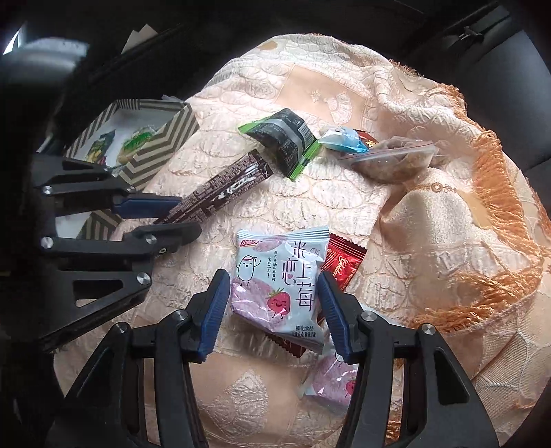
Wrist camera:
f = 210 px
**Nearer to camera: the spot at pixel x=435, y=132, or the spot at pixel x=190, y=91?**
the spot at pixel x=435, y=132

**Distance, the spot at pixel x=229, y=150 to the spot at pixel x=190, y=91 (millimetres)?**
467 mm

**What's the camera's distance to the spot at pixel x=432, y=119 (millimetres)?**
174 mm

